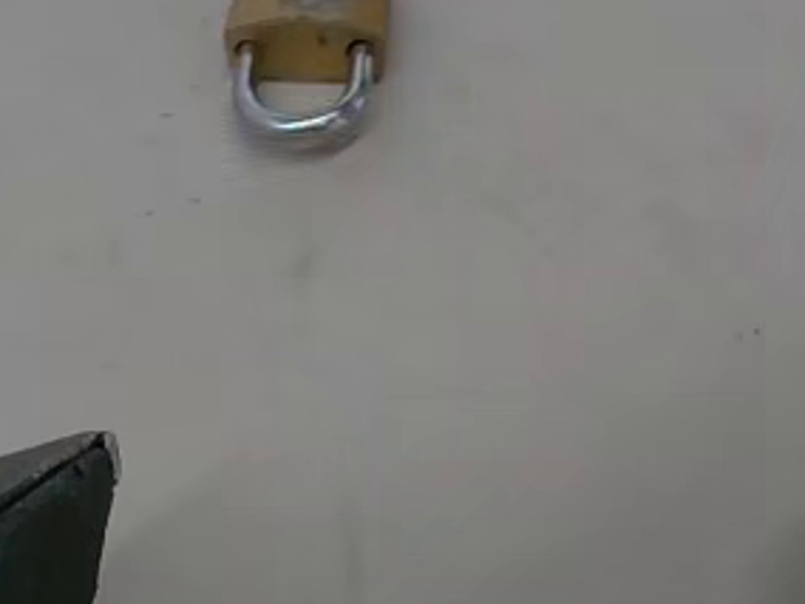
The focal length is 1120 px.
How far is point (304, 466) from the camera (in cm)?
11.4
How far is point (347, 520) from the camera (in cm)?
11.0
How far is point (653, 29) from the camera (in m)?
0.15
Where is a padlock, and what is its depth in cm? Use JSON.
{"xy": [310, 1], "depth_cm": 14.8}
